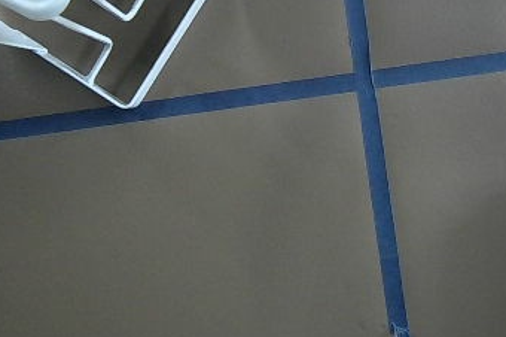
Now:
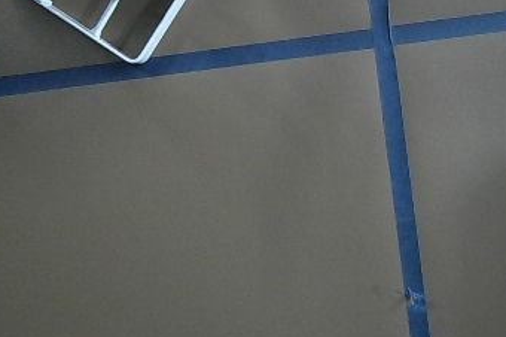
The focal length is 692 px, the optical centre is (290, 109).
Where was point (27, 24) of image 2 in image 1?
[24, 73]
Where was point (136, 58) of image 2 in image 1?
[128, 103]
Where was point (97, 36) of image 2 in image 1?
[91, 83]
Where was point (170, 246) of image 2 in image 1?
[162, 284]
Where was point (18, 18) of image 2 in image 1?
[15, 68]
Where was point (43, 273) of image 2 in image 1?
[40, 311]
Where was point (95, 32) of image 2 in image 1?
[89, 78]
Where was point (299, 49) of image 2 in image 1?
[285, 93]
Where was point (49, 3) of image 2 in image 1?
[45, 51]
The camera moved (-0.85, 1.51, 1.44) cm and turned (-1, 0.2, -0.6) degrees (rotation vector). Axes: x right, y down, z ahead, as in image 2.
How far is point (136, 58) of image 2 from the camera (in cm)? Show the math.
Same point in image 1: (128, 103)
Lens distortion: small
Without the rotation = (128, 103) rotated by (1, -0.2, 0.6) degrees = (126, 89)
Parallax in y = 89 - 58 = 31 px
Pixels from centre = 89 - 109 = -20 px
Depth = (focal length * move down - pixels from centre * move ahead) / parallax = (692 * 1.51 - (-20) * 1.44) / 31 = (1044.92 - (-28.8)) / 31 = 1073.72 / 31 = 34.6 cm
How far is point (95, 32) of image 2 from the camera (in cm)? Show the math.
Same point in image 1: (89, 78)
Lens distortion: small
Without the rotation = (89, 78) rotated by (1, -0.2, 0.6) degrees = (87, 64)
Parallax in y = 64 - 32 = 32 px
Pixels from centre = 64 - 109 = -45 px
Depth = (focal length * move down - pixels from centre * move ahead) / parallax = (692 * 1.51 - (-45) * 1.44) / 32 = (1044.92 - (-64.8)) / 32 = 1109.72 / 32 = 34.7 cm
